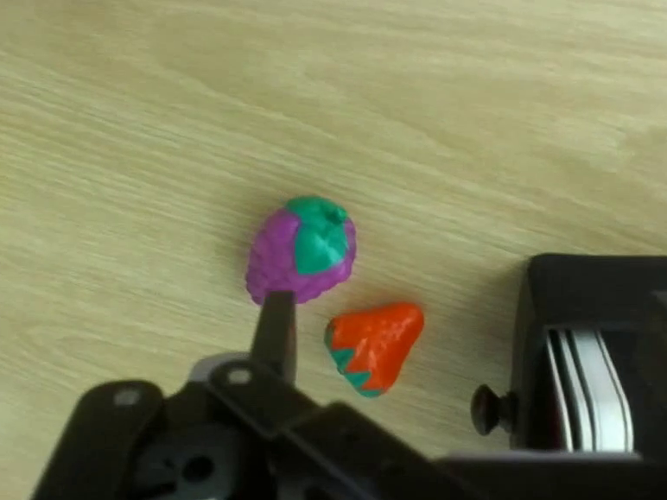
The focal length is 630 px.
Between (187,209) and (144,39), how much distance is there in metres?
0.089

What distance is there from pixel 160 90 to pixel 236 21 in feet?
0.181

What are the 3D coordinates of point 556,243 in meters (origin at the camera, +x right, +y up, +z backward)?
(0.108, 0.003, -0.303)

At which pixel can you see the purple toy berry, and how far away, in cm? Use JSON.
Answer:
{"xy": [276, 261], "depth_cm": 29.6}

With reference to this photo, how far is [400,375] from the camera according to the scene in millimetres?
355

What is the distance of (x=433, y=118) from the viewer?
29.4 cm

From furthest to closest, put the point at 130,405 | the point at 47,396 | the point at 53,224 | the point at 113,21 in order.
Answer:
the point at 47,396 > the point at 53,224 > the point at 113,21 > the point at 130,405

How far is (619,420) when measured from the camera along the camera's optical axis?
0.214 meters

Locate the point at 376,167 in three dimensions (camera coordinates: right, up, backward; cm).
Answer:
(2.1, 4.0, -31.0)

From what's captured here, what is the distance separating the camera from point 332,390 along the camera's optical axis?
37.1 cm

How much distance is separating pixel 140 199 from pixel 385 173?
0.138 meters

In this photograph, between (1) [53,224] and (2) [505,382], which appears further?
(1) [53,224]

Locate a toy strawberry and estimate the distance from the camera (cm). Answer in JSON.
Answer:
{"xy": [376, 345], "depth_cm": 31.0}

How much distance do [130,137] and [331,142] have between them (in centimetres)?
10.9

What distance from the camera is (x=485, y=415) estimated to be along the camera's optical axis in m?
0.302

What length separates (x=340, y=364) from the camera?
31.0cm

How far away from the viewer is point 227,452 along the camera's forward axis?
115 millimetres

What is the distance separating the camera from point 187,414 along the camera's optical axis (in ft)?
0.371

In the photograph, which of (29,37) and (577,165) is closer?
(577,165)
